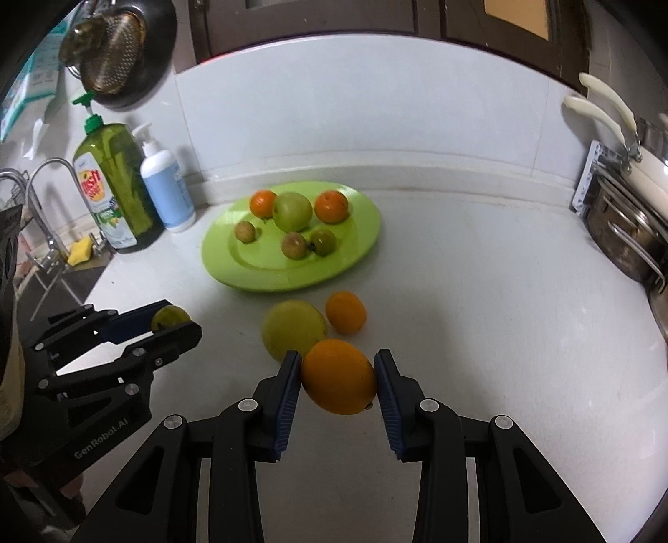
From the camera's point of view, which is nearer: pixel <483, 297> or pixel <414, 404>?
Pixel <414, 404>.
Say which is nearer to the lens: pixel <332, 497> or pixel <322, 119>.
Pixel <332, 497>.
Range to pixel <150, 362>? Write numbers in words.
One hundred three millimetres.
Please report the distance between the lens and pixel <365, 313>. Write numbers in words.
Two hundred eight millimetres.
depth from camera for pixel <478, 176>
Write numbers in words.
Three hundred fifty-one millimetres.
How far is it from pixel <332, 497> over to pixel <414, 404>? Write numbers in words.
One hundred fifteen millimetres.
